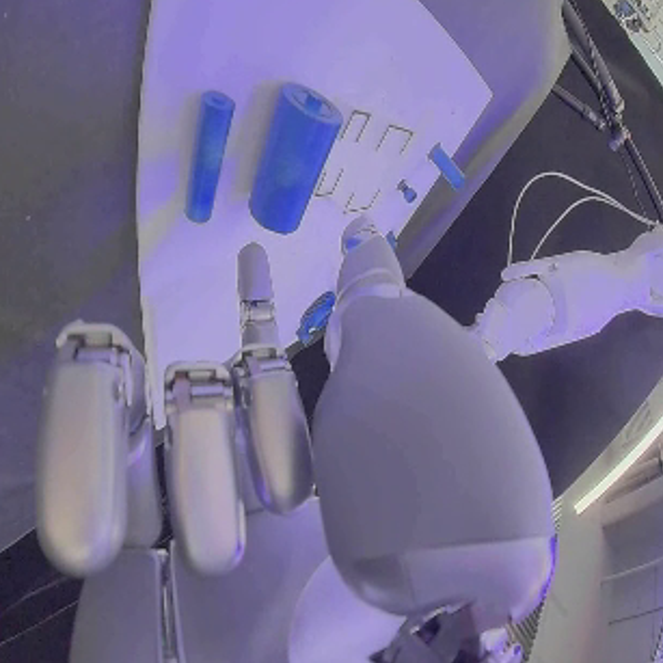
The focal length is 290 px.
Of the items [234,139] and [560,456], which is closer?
[234,139]

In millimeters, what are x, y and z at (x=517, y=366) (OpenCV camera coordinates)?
(663, 99, 923)

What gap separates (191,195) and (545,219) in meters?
0.803

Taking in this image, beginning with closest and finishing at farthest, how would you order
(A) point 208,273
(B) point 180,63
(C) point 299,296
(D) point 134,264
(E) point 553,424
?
(B) point 180,63 < (D) point 134,264 < (A) point 208,273 < (C) point 299,296 < (E) point 553,424

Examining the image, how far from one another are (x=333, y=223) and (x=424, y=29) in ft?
0.499

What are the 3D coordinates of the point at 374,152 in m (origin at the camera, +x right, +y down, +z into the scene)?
(0.031, -0.101, 0.190)

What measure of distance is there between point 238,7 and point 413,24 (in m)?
0.118

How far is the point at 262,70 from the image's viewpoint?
0.107 m

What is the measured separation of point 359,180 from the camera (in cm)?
20.4

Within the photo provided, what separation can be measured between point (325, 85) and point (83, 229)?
0.439ft

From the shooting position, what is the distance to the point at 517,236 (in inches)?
26.51

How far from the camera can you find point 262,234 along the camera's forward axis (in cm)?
19.7

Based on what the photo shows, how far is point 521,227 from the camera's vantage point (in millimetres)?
656

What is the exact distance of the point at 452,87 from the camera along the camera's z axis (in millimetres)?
221

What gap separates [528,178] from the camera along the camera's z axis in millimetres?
605

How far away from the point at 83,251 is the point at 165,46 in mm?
83

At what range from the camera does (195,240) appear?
0.154 metres

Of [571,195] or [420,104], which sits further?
[571,195]

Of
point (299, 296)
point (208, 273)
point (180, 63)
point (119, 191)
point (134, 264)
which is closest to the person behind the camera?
point (180, 63)

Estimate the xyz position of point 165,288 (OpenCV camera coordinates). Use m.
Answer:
(-0.102, -0.021, 0.161)

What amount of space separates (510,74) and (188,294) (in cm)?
43.0

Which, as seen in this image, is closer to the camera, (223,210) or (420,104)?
(223,210)

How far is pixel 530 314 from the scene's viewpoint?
0.351 meters
